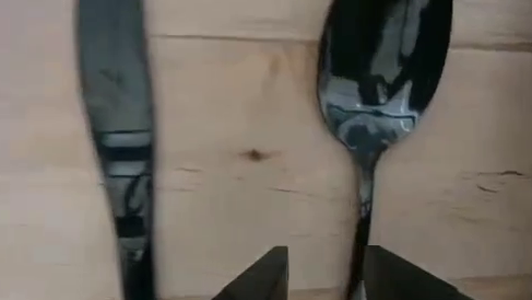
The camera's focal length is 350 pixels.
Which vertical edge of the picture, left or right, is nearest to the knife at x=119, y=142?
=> Left.
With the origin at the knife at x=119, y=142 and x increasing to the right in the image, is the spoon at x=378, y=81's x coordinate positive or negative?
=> Positive.
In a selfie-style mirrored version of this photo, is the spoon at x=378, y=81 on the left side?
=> Yes.
